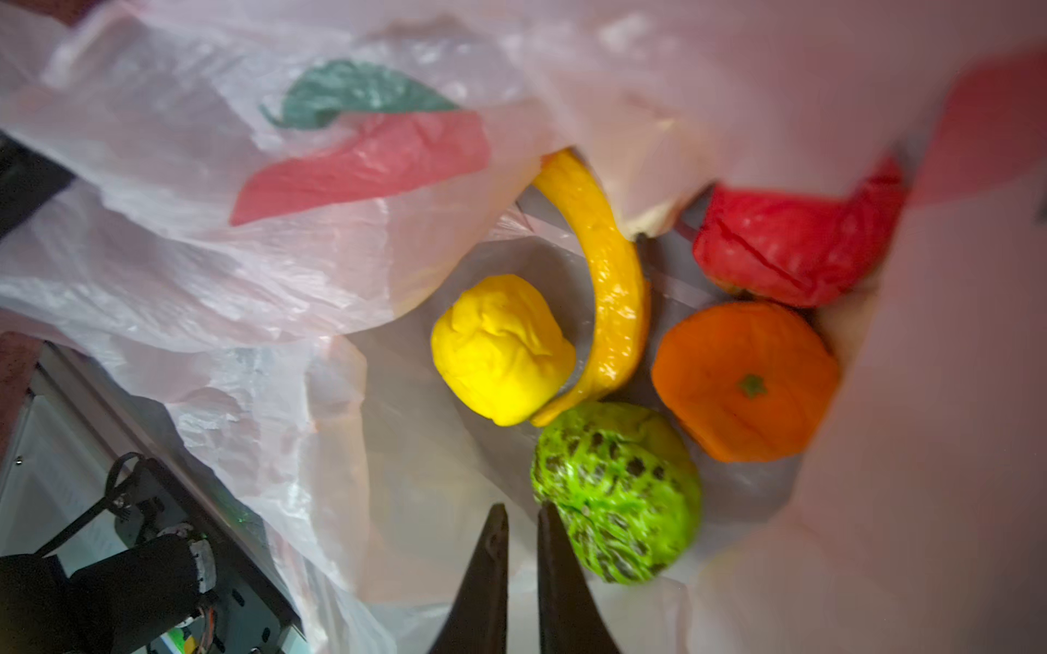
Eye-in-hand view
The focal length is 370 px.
* **the lemon at (503, 352) - width:** 2 inches
* **3D distance between the red fruit at (790, 248) and the green fruit at (616, 473):** 4 inches
